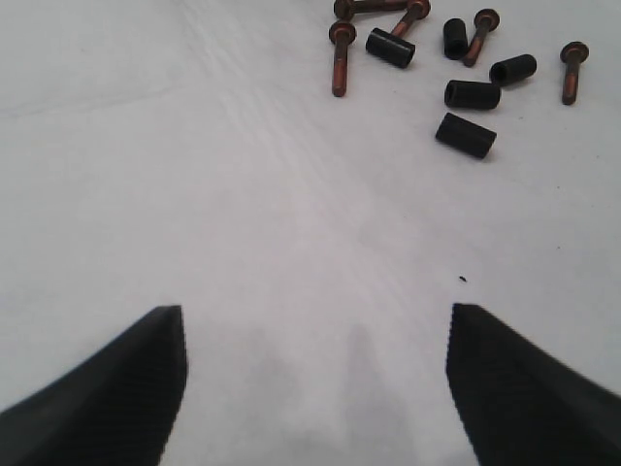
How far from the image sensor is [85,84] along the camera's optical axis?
0.300 meters

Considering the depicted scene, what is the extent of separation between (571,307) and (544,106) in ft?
0.574

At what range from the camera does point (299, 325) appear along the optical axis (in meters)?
0.215

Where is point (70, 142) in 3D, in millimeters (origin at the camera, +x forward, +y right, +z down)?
(268, -133, -39)

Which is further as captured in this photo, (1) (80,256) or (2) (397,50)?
(2) (397,50)

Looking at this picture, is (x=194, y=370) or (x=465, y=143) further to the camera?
(x=465, y=143)

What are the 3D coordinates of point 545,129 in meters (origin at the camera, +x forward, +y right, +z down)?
(0.339, 0.164, -0.058)

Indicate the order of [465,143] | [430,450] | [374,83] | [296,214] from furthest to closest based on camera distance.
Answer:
[374,83], [465,143], [296,214], [430,450]

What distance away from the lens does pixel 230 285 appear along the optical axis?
8.81 inches

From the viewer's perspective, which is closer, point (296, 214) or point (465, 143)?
point (296, 214)

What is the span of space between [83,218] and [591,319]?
25.6 cm

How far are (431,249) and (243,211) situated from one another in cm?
10.2

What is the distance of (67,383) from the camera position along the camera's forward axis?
8.1cm

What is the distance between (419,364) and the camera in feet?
0.695

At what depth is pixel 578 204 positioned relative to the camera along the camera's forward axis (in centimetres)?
29.5

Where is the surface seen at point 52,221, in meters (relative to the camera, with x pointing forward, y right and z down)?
(0.233, -0.125, 0.005)

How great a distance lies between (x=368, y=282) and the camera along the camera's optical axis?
235 millimetres

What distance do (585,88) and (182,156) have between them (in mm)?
316

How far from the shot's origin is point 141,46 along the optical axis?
1.091ft

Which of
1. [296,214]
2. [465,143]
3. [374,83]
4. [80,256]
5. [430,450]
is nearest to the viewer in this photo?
[430,450]

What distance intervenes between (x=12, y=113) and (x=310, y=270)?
0.195 metres

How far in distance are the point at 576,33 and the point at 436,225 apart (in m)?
0.299

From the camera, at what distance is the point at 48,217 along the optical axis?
9.24 inches
